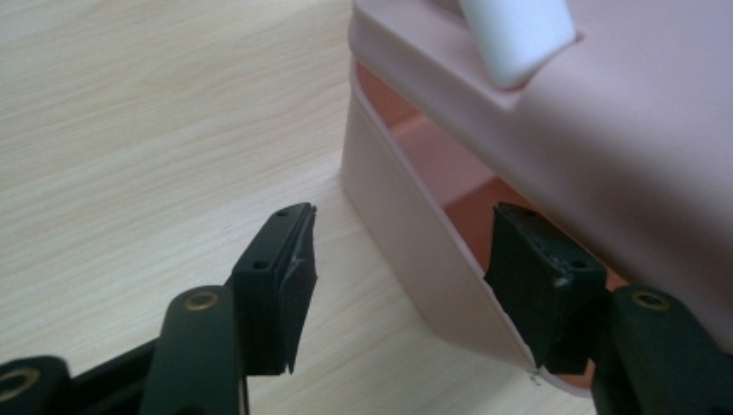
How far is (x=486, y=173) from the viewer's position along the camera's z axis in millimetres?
279

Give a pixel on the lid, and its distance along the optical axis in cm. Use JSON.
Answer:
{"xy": [623, 130], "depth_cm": 6.6}

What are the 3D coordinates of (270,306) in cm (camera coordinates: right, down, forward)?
(-1.9, 1.9, 7.3)

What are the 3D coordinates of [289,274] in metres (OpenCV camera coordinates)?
(-0.016, 0.014, 0.078)

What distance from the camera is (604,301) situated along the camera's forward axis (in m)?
0.070

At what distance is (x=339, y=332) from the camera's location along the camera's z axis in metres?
0.238

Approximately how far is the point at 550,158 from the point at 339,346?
0.639ft

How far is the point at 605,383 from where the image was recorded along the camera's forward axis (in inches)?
2.65

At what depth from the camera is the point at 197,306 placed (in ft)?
0.216

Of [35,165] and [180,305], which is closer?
[180,305]

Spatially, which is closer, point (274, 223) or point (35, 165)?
point (274, 223)

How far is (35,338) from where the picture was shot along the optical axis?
0.213 m

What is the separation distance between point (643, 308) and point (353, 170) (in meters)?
0.166

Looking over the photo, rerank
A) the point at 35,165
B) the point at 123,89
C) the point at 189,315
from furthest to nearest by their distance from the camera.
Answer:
the point at 123,89 → the point at 35,165 → the point at 189,315

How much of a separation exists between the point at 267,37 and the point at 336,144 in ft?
0.327

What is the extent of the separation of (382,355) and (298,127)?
0.543ft

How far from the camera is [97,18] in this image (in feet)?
0.871

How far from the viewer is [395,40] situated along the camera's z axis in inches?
4.78
